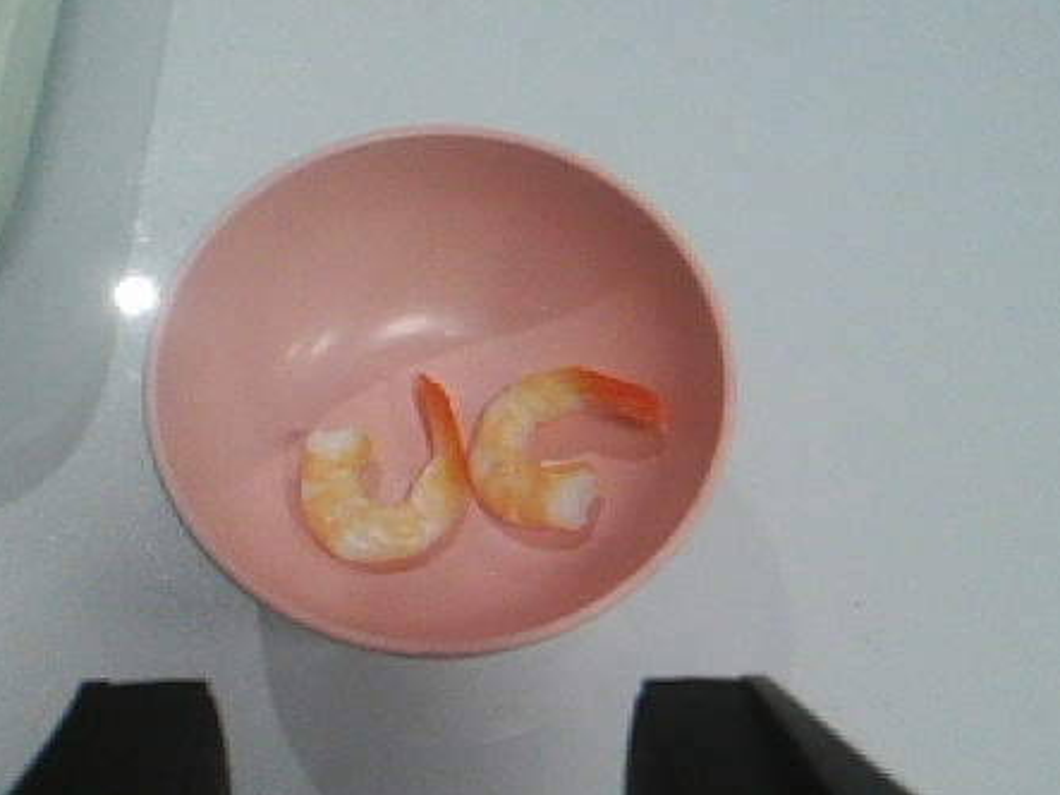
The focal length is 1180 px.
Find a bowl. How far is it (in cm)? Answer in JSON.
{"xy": [472, 257], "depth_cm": 32.4}
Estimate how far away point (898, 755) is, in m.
0.293
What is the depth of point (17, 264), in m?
0.358
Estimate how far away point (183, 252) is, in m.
0.359
